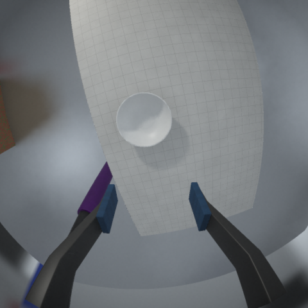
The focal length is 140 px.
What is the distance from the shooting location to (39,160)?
123.0cm

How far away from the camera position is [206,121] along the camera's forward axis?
0.42 metres

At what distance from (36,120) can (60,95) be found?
39.8 cm

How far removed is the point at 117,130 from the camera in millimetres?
430

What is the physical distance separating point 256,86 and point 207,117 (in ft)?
0.76

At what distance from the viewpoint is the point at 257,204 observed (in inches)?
61.47

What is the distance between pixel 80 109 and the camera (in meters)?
1.06

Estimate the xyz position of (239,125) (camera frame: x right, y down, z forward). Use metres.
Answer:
(0.296, -0.099, 0.428)

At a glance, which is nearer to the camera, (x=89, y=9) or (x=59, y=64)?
(x=89, y=9)

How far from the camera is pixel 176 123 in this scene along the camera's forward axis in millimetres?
426

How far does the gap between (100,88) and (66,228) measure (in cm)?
215.4

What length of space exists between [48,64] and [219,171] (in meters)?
1.54

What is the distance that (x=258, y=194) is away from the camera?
1.48m

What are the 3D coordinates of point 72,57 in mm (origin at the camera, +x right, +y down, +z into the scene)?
(-682, -813, 878)

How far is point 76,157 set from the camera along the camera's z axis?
4.027ft

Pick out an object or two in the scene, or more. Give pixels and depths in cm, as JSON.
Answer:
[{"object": "bowl", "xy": [144, 119], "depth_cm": 41.5}]

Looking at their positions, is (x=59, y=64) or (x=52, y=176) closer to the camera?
(x=59, y=64)

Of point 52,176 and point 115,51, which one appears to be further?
point 52,176
